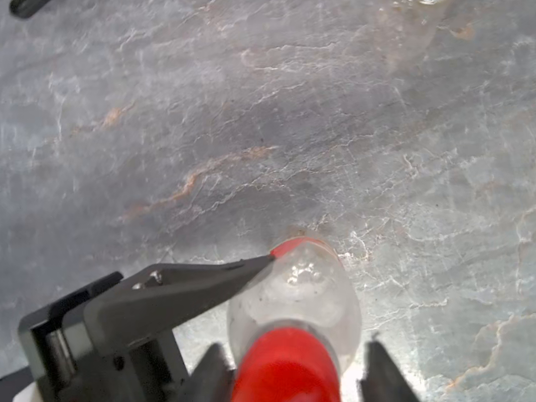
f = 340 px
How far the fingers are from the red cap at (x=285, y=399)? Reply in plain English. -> About 1.3 centimeters.
